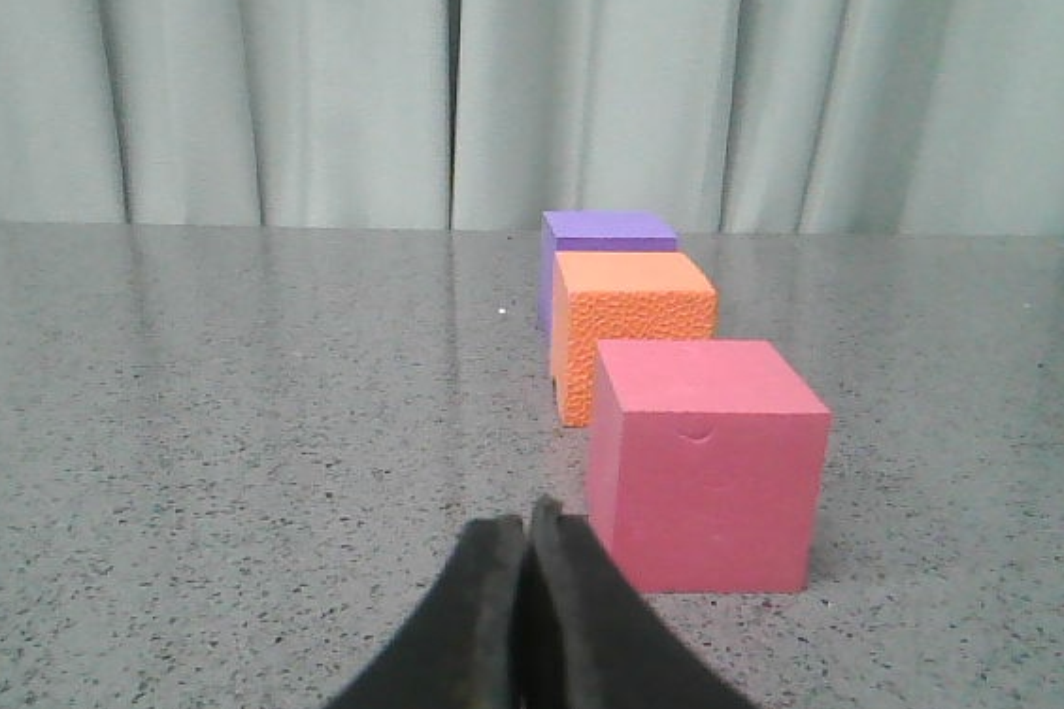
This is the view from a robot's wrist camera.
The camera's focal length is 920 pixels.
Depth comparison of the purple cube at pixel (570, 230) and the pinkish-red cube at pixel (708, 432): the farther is the purple cube.
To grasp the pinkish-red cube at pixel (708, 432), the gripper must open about 3 inches.
